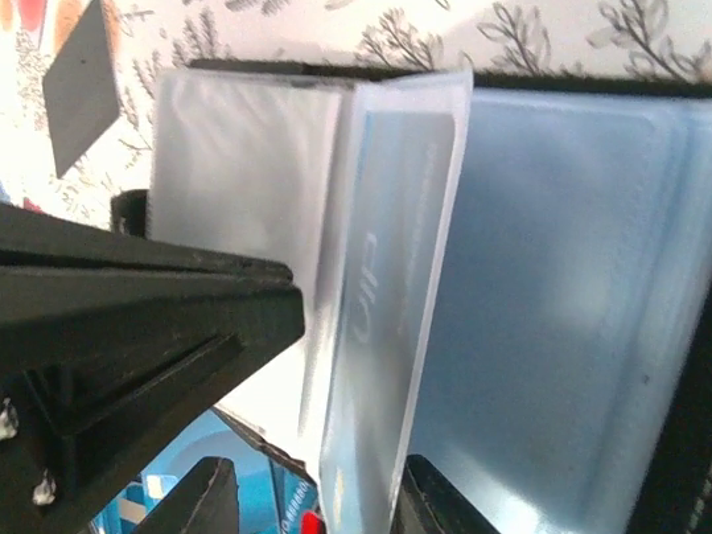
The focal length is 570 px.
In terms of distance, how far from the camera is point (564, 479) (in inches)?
3.87

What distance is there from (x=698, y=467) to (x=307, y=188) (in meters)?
0.094

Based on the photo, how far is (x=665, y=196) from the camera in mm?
85

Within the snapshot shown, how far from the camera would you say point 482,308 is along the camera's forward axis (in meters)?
0.107

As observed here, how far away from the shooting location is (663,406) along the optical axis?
0.090 meters

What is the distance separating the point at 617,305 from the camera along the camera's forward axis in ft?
0.298

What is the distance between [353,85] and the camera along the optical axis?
0.423 ft

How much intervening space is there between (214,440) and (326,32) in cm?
12.6

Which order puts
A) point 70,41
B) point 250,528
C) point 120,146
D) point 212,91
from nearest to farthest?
point 212,91
point 250,528
point 120,146
point 70,41

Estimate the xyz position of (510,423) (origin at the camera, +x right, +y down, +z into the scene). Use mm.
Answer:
(28, 29, 105)

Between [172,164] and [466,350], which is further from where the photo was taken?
[172,164]

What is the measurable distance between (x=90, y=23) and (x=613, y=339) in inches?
9.28

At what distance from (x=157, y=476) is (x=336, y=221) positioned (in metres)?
0.134

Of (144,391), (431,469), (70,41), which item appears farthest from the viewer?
(70,41)

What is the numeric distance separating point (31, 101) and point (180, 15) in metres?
0.169

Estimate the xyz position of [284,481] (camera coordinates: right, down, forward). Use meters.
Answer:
(-0.020, 0.060, 0.156)

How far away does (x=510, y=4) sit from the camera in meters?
0.103

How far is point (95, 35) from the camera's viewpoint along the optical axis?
0.749ft

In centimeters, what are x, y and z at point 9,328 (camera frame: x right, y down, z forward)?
(-5.5, 1.0, 8.5)

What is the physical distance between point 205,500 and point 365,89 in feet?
0.288

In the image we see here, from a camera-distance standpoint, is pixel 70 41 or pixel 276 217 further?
pixel 70 41

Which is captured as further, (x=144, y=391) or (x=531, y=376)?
(x=144, y=391)

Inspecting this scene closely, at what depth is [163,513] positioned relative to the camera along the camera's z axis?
6.9 centimetres
